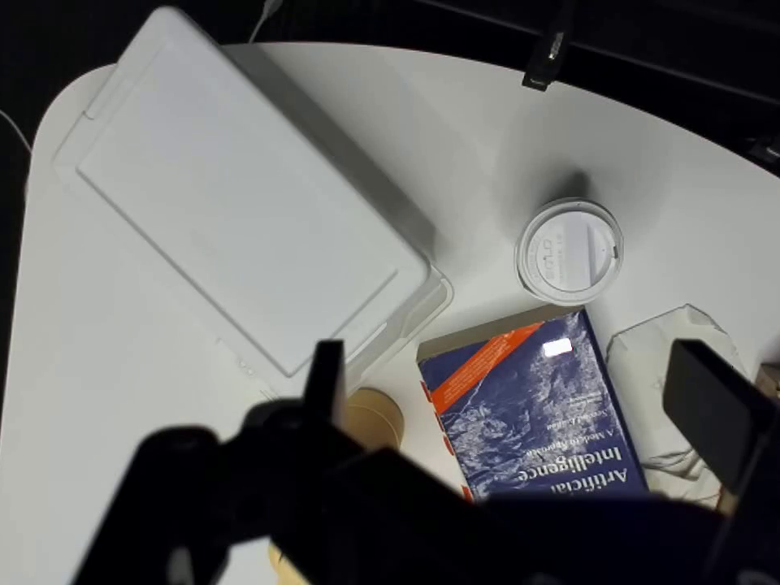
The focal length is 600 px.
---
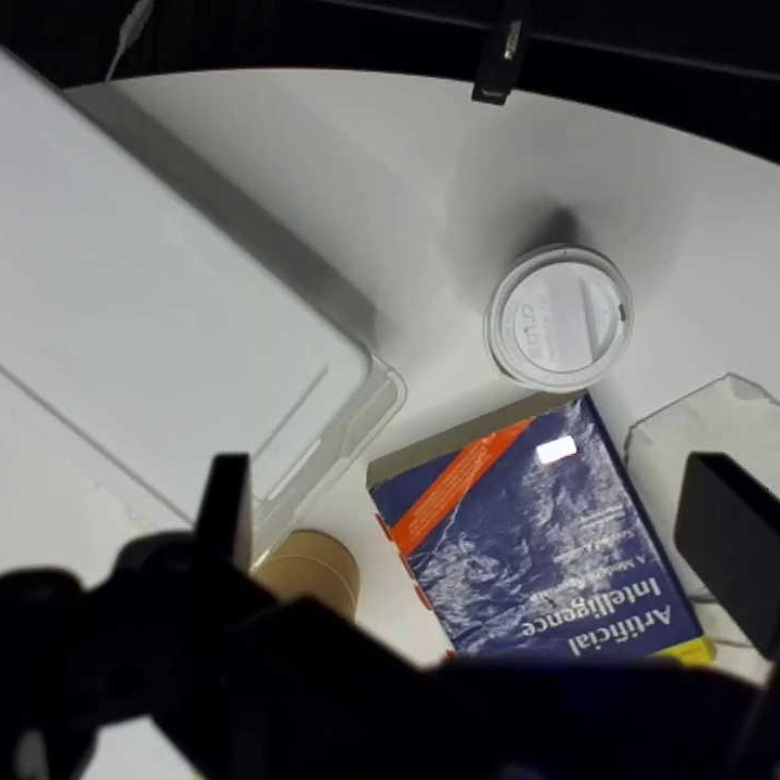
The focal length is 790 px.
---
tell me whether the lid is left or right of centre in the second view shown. left
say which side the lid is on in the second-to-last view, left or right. right
